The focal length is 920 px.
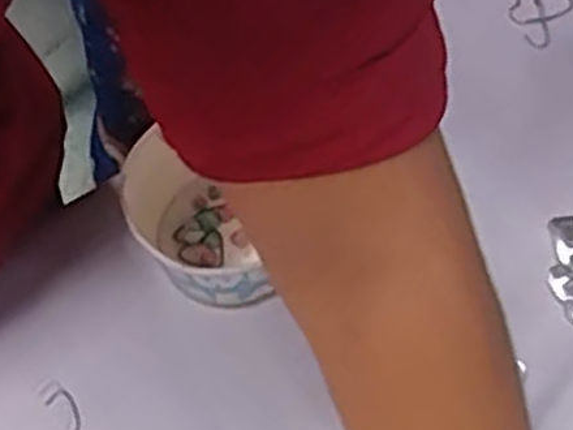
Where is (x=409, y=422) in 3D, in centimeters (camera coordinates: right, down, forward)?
(4.0, 6.7, 29.7)

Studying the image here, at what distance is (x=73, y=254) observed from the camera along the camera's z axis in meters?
0.50

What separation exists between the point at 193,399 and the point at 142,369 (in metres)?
0.03

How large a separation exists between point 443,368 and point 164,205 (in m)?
0.27

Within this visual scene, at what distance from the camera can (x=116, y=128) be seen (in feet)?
2.85

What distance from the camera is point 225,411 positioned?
1.552 feet

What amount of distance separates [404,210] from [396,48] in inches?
1.84

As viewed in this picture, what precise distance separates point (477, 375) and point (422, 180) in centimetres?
6.7

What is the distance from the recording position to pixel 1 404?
0.47 m

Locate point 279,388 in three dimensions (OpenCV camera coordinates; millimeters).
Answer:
(-4, 89, 473)

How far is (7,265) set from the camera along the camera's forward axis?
496 mm

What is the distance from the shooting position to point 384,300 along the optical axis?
277mm

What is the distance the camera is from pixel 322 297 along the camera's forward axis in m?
0.29

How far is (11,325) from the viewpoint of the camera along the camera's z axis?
0.48m

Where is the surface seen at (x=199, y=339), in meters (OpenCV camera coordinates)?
(-0.046, 0.065, 0.485)

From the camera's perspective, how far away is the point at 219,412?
1.551ft
